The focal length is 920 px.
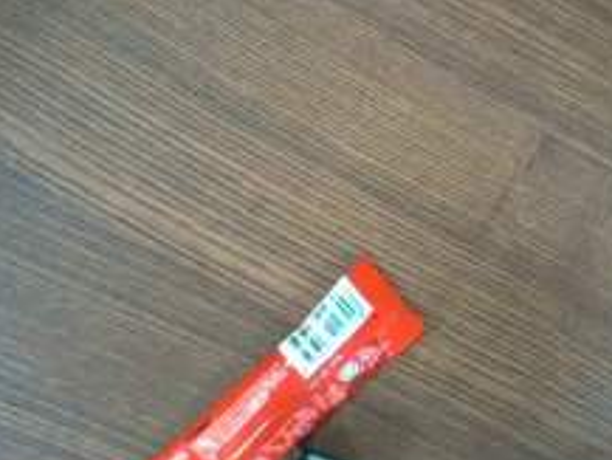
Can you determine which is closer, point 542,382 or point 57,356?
point 57,356

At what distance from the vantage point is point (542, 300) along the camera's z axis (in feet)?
1.094

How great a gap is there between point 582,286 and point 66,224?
0.184 meters

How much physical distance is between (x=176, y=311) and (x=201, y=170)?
4.8 centimetres

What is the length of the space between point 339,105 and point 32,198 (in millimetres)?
106

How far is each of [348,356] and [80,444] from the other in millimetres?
93

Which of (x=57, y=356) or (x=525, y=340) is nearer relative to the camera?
(x=57, y=356)

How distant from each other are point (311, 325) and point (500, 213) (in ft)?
0.258

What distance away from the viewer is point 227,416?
318 millimetres

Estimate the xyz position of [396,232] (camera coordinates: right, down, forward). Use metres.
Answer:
(0.032, 0.001, 0.323)

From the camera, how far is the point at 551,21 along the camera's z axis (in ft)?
1.064

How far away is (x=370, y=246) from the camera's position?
0.323 metres

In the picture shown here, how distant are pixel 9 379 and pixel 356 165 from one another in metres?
0.134

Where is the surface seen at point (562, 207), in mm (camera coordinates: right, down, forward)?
(95, -8, 331)

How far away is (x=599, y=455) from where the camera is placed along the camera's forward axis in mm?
342

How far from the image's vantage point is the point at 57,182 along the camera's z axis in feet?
1.005

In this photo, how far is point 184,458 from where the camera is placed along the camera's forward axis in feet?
1.039

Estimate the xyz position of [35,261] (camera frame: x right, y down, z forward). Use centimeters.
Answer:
(-8.7, 0.9, 30.8)

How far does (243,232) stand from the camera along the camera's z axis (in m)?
0.316

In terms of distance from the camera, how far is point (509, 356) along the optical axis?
1.095 feet

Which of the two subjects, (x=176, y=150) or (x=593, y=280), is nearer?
(x=176, y=150)
